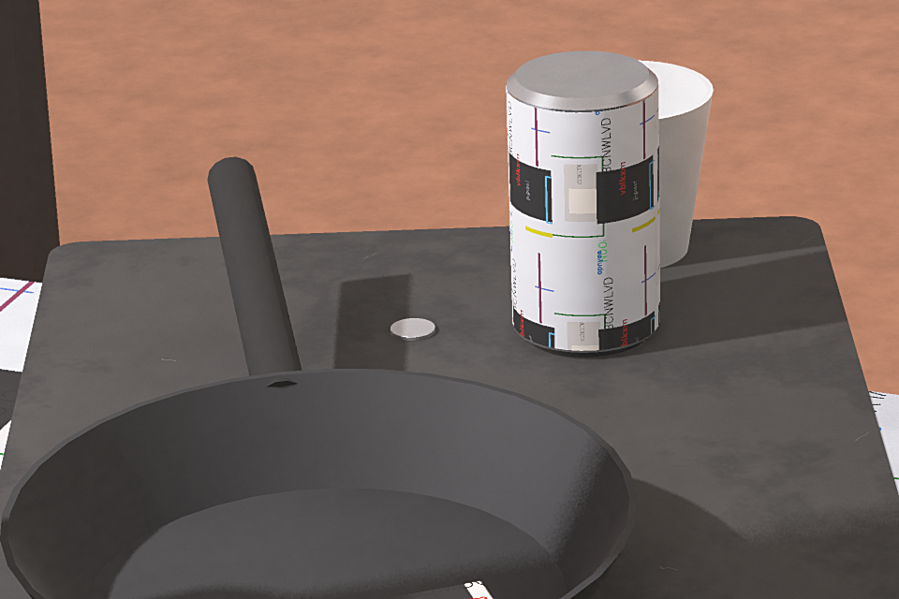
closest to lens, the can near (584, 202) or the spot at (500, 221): The can near (584, 202).
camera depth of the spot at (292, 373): 1.40 m.
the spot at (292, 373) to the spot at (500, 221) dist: 2.32 m.
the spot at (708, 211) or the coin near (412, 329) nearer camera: The coin near (412, 329).
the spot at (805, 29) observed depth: 4.23 m.
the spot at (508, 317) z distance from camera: 1.55 m.
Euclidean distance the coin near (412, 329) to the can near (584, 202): 0.11 m.
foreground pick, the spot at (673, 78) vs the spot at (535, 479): The spot at (535, 479).
